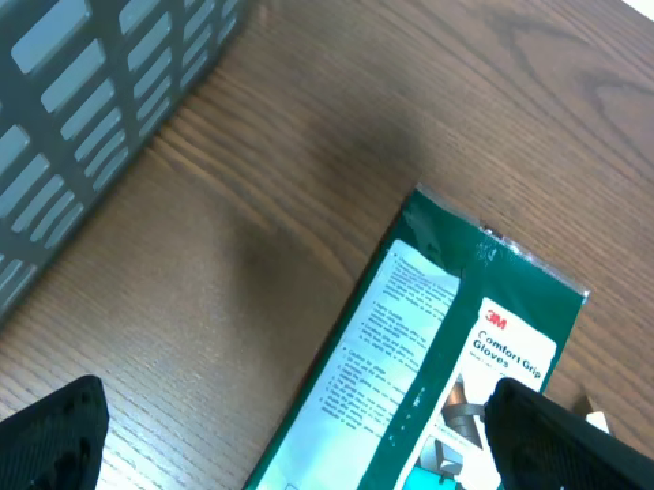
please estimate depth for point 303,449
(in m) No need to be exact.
0.24 meters.

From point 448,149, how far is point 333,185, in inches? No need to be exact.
4 inches.

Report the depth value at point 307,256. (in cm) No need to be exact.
29 centimeters.

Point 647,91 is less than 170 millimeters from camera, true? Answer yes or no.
No.

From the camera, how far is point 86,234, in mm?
257 millimeters.

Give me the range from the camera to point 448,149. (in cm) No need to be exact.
33 centimeters.

